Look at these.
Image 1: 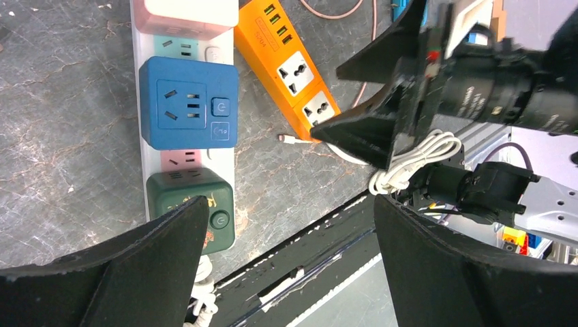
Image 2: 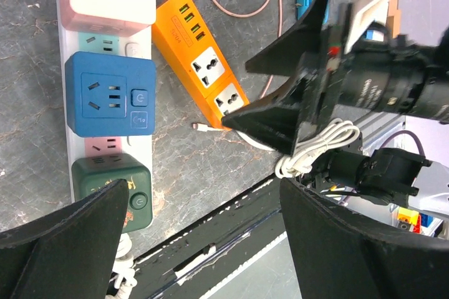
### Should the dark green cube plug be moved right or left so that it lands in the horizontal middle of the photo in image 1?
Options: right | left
right

